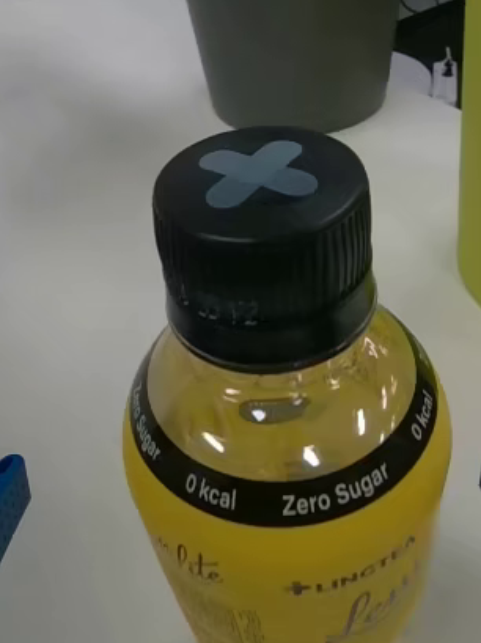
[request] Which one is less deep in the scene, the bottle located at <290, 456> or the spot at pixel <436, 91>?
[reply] The bottle located at <290, 456> is nearer the lens.
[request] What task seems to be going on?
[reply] reaching for a drink bottle
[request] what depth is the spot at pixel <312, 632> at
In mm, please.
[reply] It's roughly 114 millimeters from the lens.
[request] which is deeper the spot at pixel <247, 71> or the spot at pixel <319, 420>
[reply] The more distant is the spot at pixel <247, 71>.
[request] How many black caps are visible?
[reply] There is one black cap.
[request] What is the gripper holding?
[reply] nothing
